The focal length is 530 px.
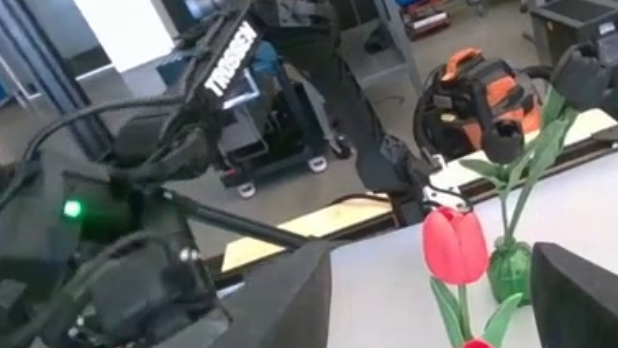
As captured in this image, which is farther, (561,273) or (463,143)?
(463,143)

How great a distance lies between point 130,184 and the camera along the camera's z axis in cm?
42.6

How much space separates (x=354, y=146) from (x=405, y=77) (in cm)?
275.6

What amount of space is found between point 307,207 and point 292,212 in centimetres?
8.3

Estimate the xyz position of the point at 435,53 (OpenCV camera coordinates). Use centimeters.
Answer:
(92.5, -87.8, 375.9)

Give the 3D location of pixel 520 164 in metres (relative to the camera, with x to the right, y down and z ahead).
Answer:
(0.191, -0.008, 0.455)

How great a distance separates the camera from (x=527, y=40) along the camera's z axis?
3332mm

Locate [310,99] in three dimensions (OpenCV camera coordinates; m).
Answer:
(0.021, -0.416, 2.978)

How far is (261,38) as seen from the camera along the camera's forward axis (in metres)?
0.571

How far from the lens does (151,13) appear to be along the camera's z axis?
4.834 meters

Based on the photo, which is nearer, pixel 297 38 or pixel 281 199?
pixel 297 38

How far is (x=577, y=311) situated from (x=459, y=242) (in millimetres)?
224

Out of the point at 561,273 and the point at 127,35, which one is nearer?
the point at 561,273

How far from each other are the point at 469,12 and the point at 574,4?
2.073m

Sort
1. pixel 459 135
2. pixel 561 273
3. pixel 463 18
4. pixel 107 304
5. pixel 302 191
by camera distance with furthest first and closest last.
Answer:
pixel 463 18, pixel 302 191, pixel 459 135, pixel 107 304, pixel 561 273

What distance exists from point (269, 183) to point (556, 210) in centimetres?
241.7

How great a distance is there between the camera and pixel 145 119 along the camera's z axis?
0.469 meters

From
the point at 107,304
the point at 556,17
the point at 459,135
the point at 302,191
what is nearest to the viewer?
the point at 107,304

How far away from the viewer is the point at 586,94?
16.41 inches

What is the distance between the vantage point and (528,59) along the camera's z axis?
3098mm

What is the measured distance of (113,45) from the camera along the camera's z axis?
495.7 cm

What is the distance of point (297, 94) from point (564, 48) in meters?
1.429

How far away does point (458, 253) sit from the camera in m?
0.299
